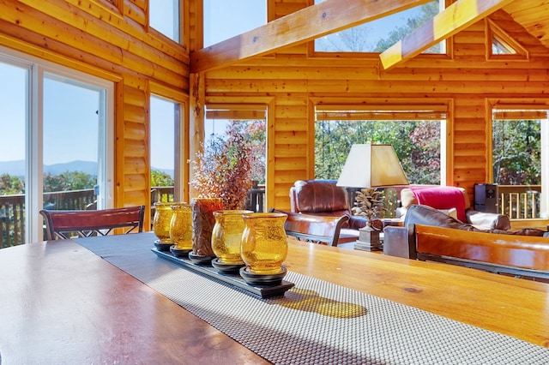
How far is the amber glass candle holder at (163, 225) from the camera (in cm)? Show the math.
Endpoints: (162, 202), (161, 242)
Physical span ≈ 13.7 cm
Span in pixels = √((162 - 161)² + (242 - 202)²) = 40 px
Focal length ≈ 400 px
Distance = focal length · physical span / span in pixels = 400 · 13.7 / 40 = 137.0 cm
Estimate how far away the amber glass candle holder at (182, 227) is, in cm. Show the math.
Endpoints: (180, 203), (180, 250)
Physical span ≈ 15.0 cm
Span in pixels = 250 - 203 = 47 px
Distance = focal length · physical span / span in pixels = 400 · 15.0 / 47 = 127.7 cm
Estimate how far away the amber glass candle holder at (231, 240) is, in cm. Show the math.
Endpoints: (232, 210), (232, 265)
Physical span ≈ 14.1 cm
Span in pixels = 265 - 210 = 55 px
Distance = focal length · physical span / span in pixels = 400 · 14.1 / 55 = 102.5 cm
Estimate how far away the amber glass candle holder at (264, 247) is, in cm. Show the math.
Endpoints: (264, 212), (264, 275)
Physical span ≈ 14.4 cm
Span in pixels = 275 - 212 = 63 px
Distance = focal length · physical span / span in pixels = 400 · 14.4 / 63 = 91.4 cm
